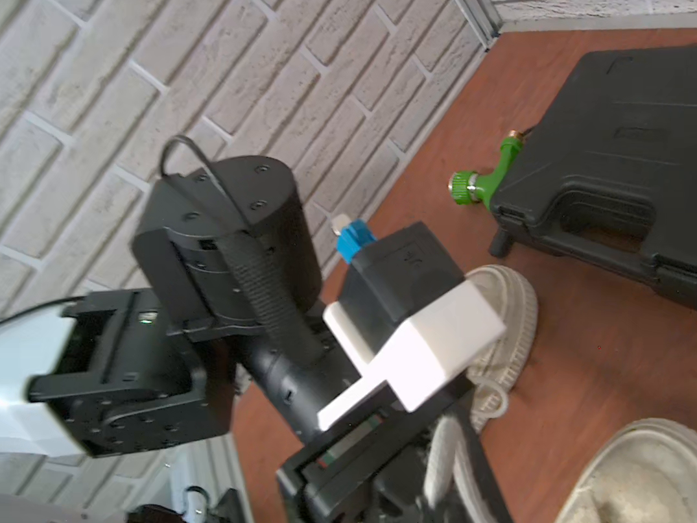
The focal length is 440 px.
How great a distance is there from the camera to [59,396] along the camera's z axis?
0.24m

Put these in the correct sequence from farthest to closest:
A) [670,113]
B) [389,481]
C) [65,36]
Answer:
[65,36], [670,113], [389,481]

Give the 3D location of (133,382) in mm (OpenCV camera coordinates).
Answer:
(-99, 55, 233)

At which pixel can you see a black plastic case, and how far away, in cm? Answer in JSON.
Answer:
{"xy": [696, 172], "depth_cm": 26.5}

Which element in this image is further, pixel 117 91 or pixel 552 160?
pixel 117 91

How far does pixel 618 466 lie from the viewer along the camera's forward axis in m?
0.23

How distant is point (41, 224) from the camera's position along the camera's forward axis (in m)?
0.63

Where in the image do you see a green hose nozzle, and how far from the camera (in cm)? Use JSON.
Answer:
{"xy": [480, 180], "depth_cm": 49.4}

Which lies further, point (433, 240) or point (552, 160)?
point (552, 160)

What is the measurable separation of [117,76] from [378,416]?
1.874 feet

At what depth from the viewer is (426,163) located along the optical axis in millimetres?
649

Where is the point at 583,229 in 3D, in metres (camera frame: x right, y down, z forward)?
(0.216, -0.028, 0.367)

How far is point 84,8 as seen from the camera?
0.57 meters

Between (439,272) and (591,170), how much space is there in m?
0.27

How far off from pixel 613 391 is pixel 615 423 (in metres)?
0.02

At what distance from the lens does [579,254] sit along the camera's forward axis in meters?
0.33

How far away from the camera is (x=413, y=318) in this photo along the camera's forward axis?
0.12m

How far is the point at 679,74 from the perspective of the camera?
12.23 inches

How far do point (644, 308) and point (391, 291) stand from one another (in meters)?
0.28
